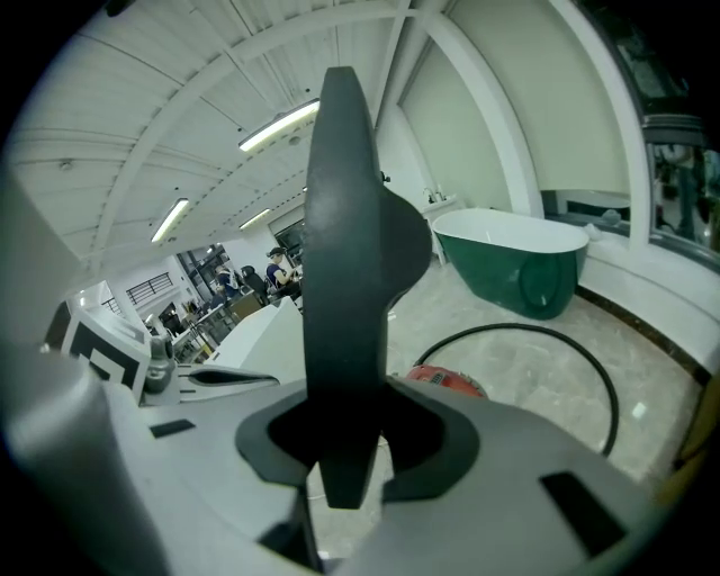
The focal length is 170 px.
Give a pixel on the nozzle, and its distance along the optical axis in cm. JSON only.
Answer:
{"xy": [350, 260], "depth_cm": 6.4}

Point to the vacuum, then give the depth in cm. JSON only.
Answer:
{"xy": [449, 381], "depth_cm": 45.0}

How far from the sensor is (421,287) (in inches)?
74.74

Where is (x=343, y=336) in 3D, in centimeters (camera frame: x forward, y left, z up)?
(6.5, 0.7, -1.8)

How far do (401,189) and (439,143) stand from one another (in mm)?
1689

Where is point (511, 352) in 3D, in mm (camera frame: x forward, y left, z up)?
(766, -875, -362)

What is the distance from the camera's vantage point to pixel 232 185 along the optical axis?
2.623 meters

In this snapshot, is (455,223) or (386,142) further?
(386,142)

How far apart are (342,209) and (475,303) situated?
154.9cm

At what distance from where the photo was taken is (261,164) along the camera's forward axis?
2586mm

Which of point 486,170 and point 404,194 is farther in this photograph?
point 404,194

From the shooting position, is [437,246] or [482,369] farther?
[437,246]

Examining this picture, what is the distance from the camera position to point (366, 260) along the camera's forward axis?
64 mm

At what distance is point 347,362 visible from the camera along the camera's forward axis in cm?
6.5

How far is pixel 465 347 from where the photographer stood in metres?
0.974

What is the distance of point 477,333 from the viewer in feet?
3.303

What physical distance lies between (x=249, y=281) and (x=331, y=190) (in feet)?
8.628

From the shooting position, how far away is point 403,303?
1780 millimetres

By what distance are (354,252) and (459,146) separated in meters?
2.456
